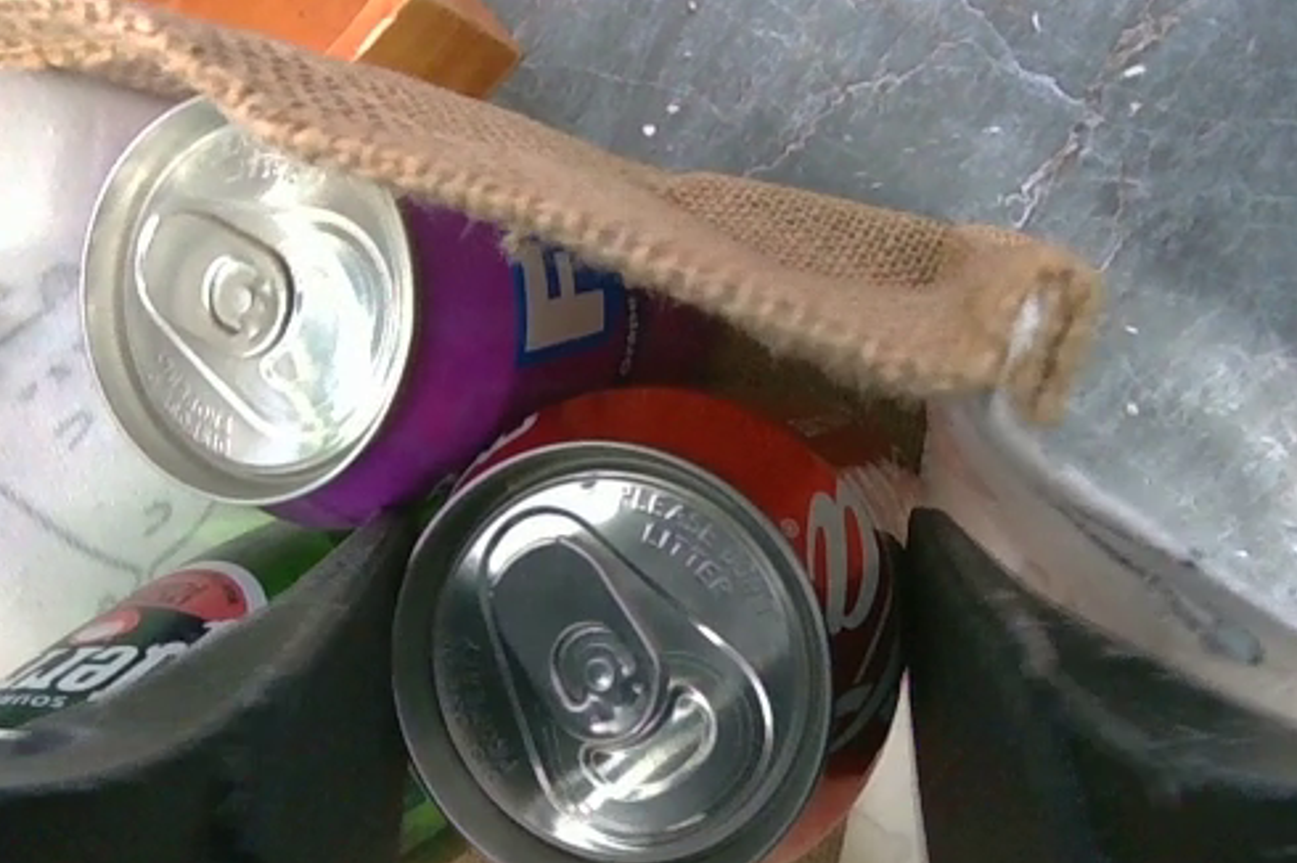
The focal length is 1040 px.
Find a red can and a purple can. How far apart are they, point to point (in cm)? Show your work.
Red can: pixel (729, 520), depth ≈ 11.1 cm
Purple can: pixel (311, 340), depth ≈ 13.0 cm
Gap across the image ≈ 5.6 cm
Depth gap = 13.0 - 11.1 = 1.9 cm
Distance = sqrt(gap across the image^2 + depth gap^2) = sqrt(5.6^2 + 1.9^2) = 5.9 cm
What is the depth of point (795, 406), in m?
0.22
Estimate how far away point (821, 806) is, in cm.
11.8
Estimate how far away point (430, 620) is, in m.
0.12
